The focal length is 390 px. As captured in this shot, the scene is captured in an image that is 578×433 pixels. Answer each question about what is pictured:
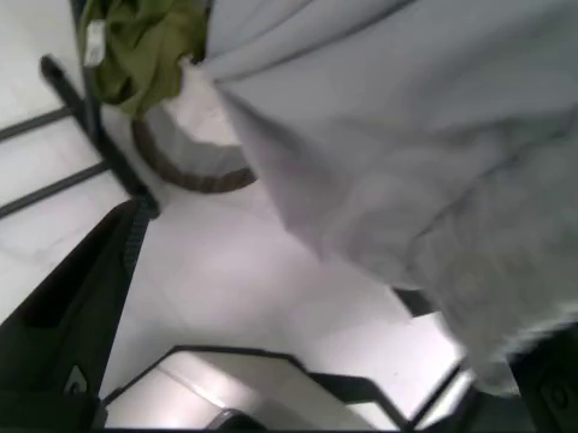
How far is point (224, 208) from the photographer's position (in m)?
0.819

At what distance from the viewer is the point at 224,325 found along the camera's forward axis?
0.733 metres

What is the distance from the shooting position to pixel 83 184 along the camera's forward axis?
729 millimetres

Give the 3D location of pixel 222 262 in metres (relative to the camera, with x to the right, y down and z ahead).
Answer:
(-0.133, 0.093, 0.774)

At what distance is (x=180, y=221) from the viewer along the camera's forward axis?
2.530 feet

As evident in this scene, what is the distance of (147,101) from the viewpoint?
0.430m

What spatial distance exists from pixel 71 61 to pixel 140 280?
0.508 metres

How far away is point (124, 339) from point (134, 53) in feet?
1.598

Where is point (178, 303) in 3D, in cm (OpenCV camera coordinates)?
(-20.4, 16.2, 71.4)

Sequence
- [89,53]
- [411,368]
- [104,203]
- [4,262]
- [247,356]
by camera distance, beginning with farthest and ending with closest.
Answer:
[411,368] > [104,203] > [4,262] > [247,356] > [89,53]

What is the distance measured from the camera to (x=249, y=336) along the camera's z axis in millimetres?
744

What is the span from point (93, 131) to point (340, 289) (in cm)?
59.5

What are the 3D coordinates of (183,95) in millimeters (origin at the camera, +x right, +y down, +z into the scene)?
(-115, -132, 420)

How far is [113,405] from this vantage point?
40.3cm

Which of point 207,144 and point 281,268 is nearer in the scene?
point 207,144

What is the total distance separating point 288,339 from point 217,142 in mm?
440

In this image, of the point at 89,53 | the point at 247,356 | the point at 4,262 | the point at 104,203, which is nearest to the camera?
the point at 89,53

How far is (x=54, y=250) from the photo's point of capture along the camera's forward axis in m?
0.667

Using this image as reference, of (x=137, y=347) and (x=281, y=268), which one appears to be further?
(x=281, y=268)

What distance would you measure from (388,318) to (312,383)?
1.385 ft

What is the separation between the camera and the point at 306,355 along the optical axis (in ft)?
2.540

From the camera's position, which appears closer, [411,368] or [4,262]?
[4,262]

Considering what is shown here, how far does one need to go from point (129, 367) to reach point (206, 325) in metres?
0.149
